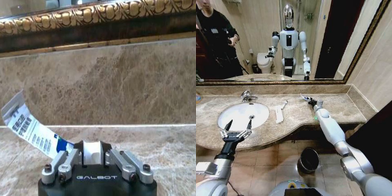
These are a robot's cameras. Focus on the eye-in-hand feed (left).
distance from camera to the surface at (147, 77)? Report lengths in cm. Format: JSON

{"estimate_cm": 28.5}

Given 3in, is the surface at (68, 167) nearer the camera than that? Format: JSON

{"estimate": false}

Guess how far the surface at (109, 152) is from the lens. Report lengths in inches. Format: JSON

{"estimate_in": 7.1}

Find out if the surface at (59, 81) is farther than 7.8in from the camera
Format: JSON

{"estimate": true}

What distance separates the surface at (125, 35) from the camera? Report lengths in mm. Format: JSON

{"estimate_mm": 274}

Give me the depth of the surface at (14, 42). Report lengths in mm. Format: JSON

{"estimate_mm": 288}

